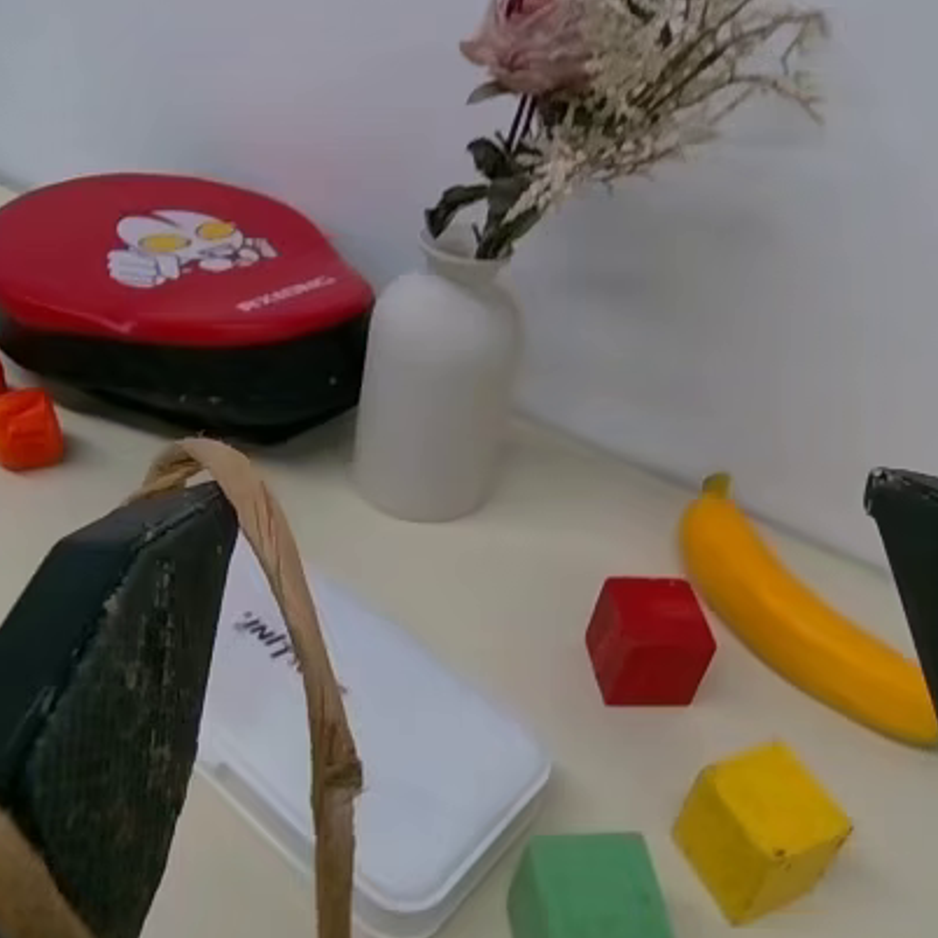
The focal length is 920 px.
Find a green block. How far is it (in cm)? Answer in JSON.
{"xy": [591, 925], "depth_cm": 28.0}
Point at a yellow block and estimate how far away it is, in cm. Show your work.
Location: (761, 831)
Endpoints: (708, 769), (806, 891)
Span in the image = √((806 - 708)² + (891 - 769)²) = 156 px
Actual span ≈ 5.9 cm
Distance from the camera = focal length · actual span / span in the image = 920 · 5.9 / 156 = 34.8 cm
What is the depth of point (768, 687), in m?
0.446
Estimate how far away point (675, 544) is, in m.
0.528
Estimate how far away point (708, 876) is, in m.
0.339
